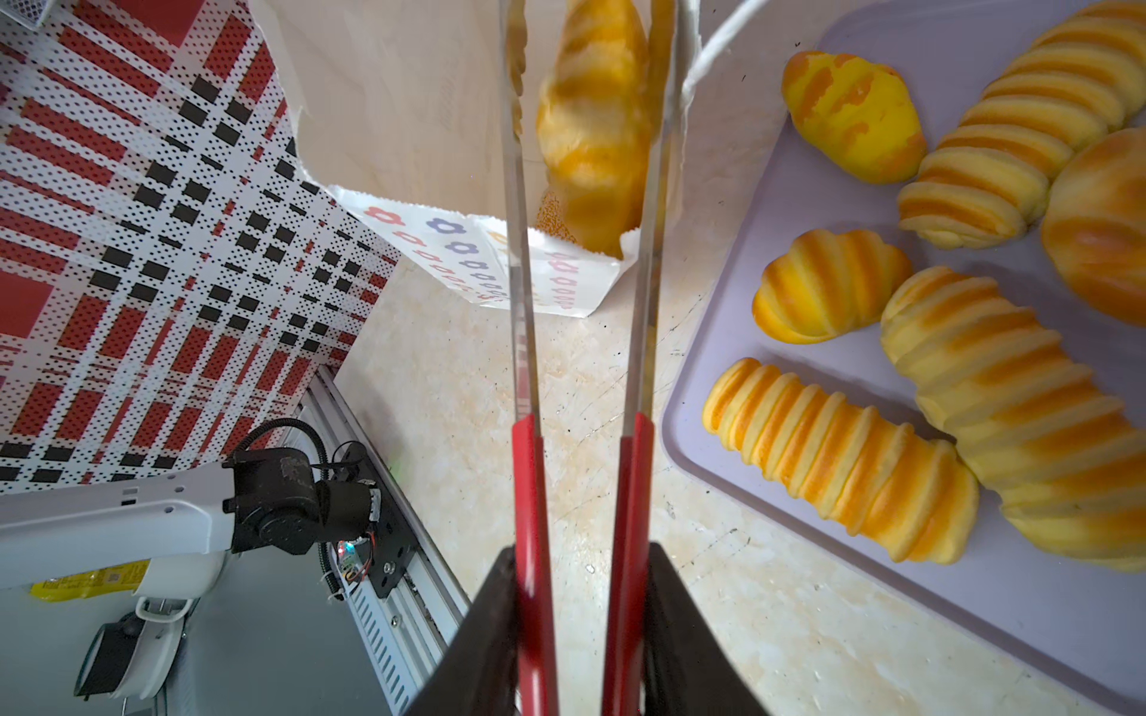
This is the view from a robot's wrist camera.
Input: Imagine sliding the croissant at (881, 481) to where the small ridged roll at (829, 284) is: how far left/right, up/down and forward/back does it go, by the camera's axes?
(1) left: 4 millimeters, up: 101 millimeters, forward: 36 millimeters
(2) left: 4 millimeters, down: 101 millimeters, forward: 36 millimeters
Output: 1
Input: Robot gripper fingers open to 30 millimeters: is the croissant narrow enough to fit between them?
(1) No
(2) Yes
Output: 1
